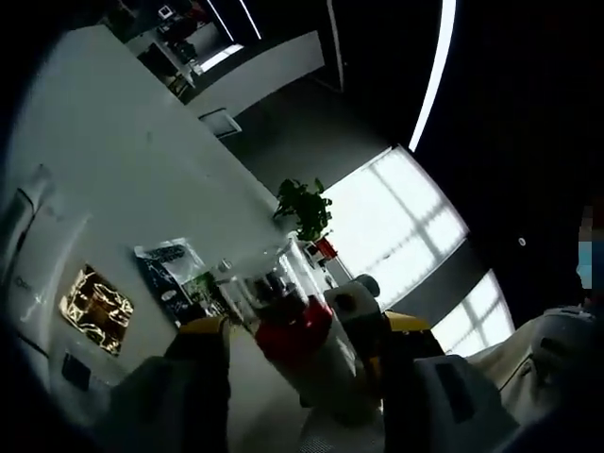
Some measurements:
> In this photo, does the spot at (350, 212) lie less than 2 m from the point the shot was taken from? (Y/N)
N
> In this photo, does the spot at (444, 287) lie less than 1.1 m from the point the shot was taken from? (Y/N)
N
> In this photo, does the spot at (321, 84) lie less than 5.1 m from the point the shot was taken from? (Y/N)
Y
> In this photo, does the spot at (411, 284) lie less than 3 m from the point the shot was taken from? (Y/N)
Y
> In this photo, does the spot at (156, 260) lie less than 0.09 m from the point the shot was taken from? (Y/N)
N
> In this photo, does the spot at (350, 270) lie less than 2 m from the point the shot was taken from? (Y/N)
N
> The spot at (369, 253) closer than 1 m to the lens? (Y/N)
N
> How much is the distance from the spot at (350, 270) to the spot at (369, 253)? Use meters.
0.33 m
